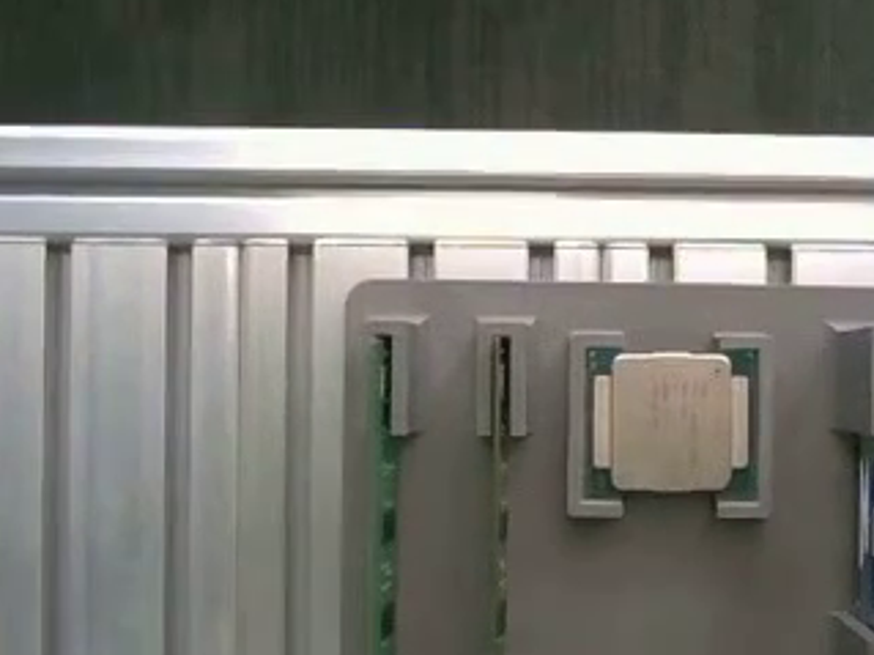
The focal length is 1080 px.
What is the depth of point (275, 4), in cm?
119.2
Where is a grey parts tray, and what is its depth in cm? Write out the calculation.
Location: (664, 609)
Opposite edges: (345, 579), (852, 586)
Size in pixels = sqrt((852 - 345)^2 + (586 - 579)^2) = 507 px
True size ≈ 16.6 cm
Depth = focal length * true size / size in pixels = 1080 * 16.6 / 507 = 35.4 cm
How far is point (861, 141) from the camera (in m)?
0.368
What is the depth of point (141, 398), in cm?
35.4
